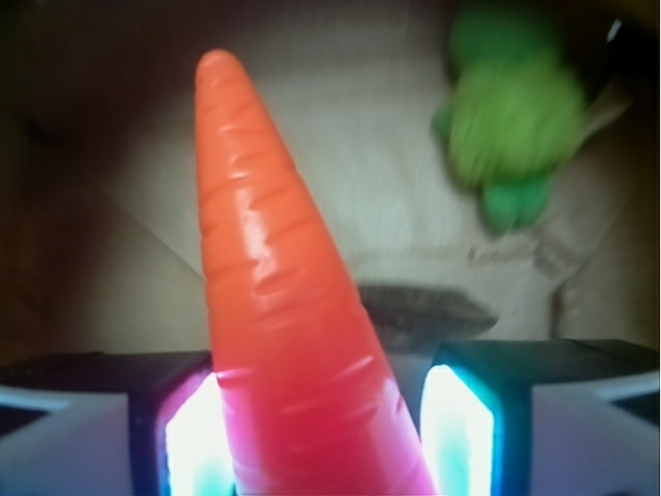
**Please tell me the depth of point (x=429, y=281) as seen from the camera. In inches, please. Roughly is fine. Write numbers in words.**
six inches

**Estimate the camera's range to point (x=498, y=226). In inches, please. Roughly is fine. Write numbers in words.**
six inches

**Give the depth of point (x=464, y=312) relative to the camera. In inches, please. Roughly is fine. Write numbers in words.**
five inches

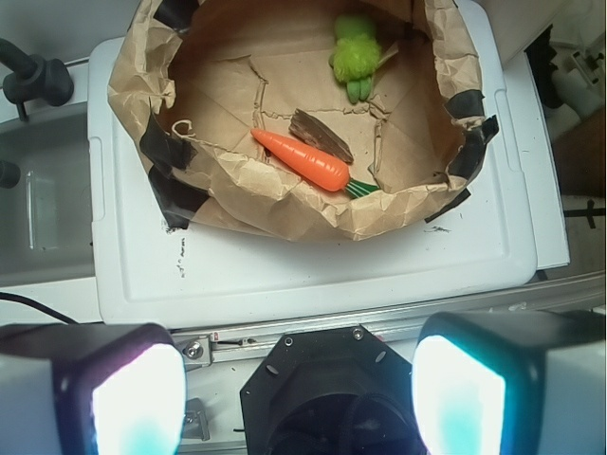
**Please tell me the depth of point (x=64, y=107) as seen from the camera. In inches, please. Roughly is fine. Write numbers in words.**
thirteen inches

**Estimate the camera's range to point (x=350, y=263). In inches, please. Roughly is fine. Write numbers in words.**
twelve inches

**Give the depth of point (x=515, y=202) relative to the camera. In inches, please. Roughly is fine. Write numbers in words.**
twelve inches

